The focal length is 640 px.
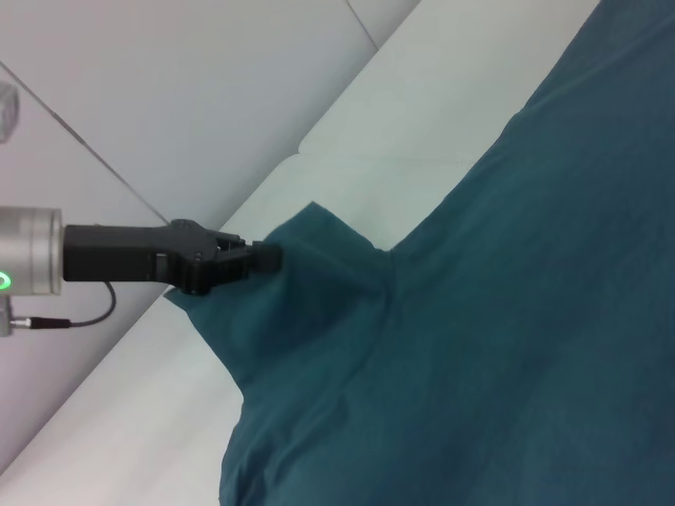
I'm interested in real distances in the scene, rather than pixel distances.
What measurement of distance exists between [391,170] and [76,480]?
1.402ft

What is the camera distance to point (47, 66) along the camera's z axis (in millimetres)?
665

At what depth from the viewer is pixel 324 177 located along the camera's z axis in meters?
0.726

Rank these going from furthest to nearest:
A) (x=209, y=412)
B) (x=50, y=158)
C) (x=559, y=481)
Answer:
1. (x=50, y=158)
2. (x=209, y=412)
3. (x=559, y=481)

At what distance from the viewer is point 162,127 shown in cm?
74.8

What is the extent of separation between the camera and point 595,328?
1.242 ft

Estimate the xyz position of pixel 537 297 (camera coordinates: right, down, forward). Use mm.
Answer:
(127, 28, 420)

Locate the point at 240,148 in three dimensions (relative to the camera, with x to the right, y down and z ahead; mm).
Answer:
(-130, -136, 808)

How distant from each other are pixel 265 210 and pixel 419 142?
0.211 meters

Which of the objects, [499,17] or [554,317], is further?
[499,17]

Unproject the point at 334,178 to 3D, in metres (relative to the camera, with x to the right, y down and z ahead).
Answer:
(-0.010, -0.085, 0.708)

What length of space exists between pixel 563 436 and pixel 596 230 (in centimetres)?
15.0

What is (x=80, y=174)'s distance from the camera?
2.328ft

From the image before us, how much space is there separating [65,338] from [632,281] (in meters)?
0.612

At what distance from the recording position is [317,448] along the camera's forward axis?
0.444 meters

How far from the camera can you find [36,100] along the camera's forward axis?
0.667m

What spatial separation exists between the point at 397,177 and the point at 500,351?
26.7cm

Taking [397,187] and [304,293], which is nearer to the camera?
[304,293]

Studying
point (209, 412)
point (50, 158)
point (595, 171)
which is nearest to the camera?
point (595, 171)

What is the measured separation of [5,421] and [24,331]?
104 millimetres

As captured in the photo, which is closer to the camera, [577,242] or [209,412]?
[577,242]

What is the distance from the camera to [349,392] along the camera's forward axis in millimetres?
461

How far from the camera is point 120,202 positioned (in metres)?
0.743
